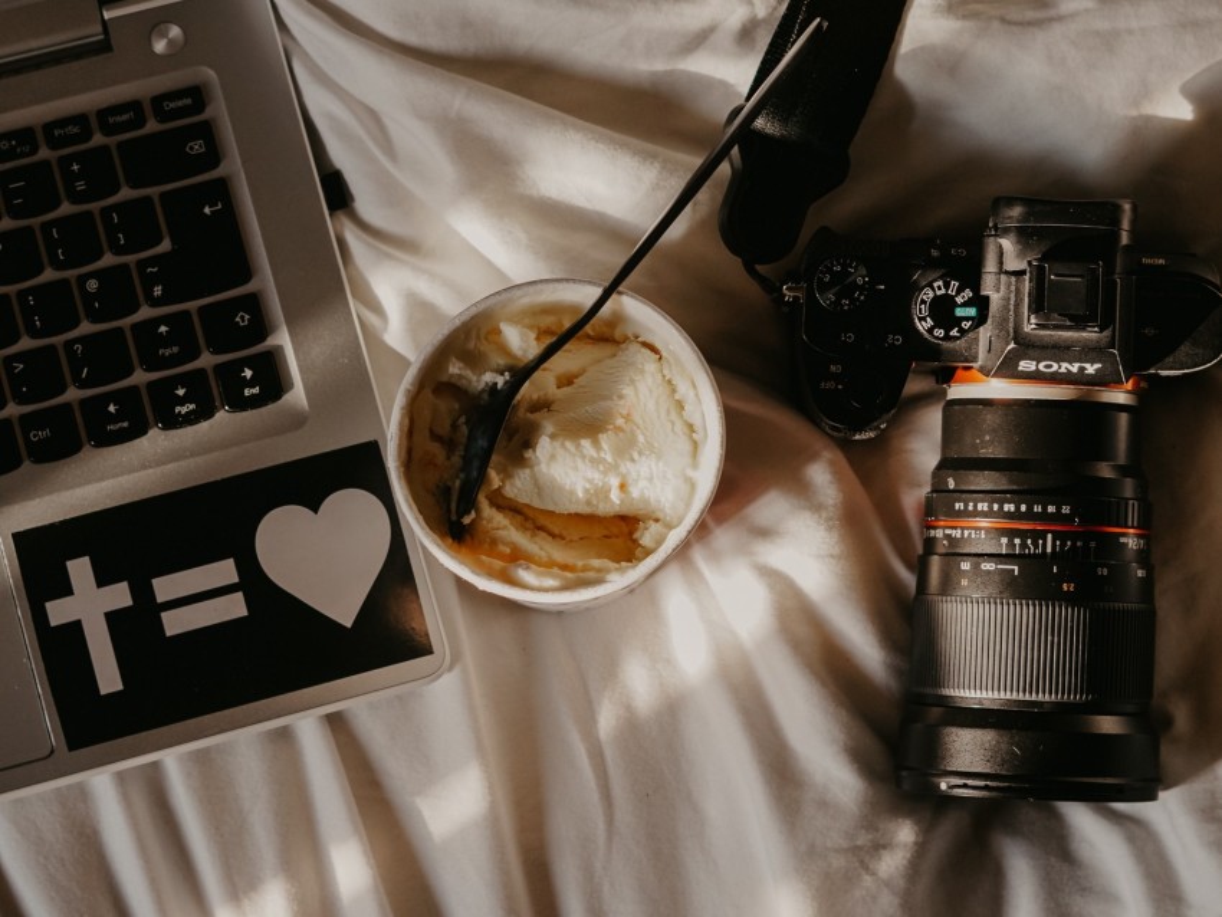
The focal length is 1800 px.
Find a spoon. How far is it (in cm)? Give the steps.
Position in the image: (513, 381)
Endpoints: (449, 528), (820, 19)
Span in the image = sqrt((820 - 449)^2 + (528 - 19)^2) = 630 px
True span ≈ 18.5 cm
Depth = focal length * true span / span in the image = 1800 * 18.5 / 630 = 52.9 cm
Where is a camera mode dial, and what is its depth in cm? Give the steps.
Position in the image: (948, 309)
Endpoints: (913, 312), (982, 306)
Span in the image = sqrt((982 - 913)^2 + (312 - 306)^2) = 69 px
True span ≈ 2.1 cm
Depth = focal length * true span / span in the image = 1800 * 2.1 / 69 = 54.8 cm
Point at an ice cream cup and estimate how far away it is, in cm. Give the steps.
Position in the image: (624, 322)
Endpoints: (417, 538), (693, 345)
Span in the image = sqrt((693 - 417)^2 + (538 - 345)^2) = 337 px
True span ≈ 9.9 cm
Depth = focal length * true span / span in the image = 1800 * 9.9 / 337 = 52.9 cm
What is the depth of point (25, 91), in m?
0.57
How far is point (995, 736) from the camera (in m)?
0.55
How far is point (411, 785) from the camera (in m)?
0.60
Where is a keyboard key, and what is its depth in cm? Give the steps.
Position in the image: (196, 247)
Endpoints: (173, 305), (223, 180)
Span in the image = sqrt((223 - 173)^2 + (305 - 180)^2) = 135 px
True span ≈ 4.2 cm
Depth = focal length * true span / span in the image = 1800 * 4.2 / 135 = 56.0 cm
